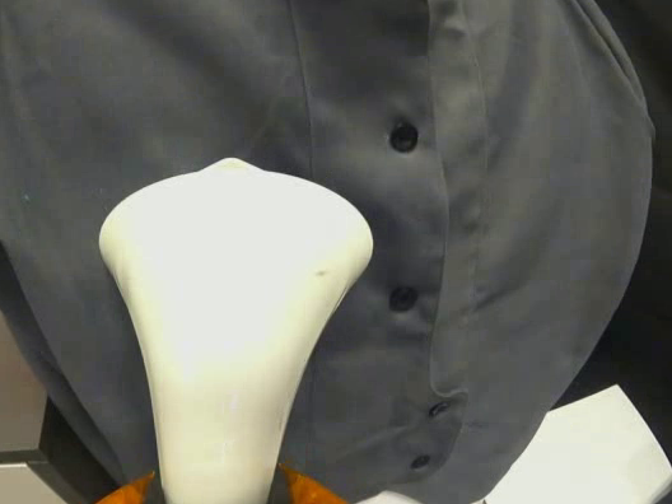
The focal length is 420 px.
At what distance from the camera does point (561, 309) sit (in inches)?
10.99

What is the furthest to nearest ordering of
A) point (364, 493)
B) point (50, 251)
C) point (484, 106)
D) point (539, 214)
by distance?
1. point (364, 493)
2. point (539, 214)
3. point (484, 106)
4. point (50, 251)

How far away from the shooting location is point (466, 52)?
17.8 cm

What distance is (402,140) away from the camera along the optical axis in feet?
0.603

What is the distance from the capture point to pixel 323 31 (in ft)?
0.512

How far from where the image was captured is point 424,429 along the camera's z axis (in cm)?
25.6

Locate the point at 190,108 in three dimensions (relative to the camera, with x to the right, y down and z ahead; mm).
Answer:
(-54, -69, 154)

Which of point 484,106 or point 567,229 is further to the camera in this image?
point 567,229

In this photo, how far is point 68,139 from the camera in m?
0.140

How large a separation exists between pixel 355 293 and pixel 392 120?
0.096 metres

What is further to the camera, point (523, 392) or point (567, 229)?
point (523, 392)

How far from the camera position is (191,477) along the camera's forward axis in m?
0.100

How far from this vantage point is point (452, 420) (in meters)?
0.259

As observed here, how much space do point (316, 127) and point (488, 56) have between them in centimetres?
10.7

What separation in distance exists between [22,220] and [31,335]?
69 mm

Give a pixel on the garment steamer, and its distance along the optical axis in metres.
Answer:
(223, 341), 0.114 metres

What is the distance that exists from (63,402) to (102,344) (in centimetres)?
6.7

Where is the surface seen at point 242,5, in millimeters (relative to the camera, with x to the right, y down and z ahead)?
(-28, -119, 142)
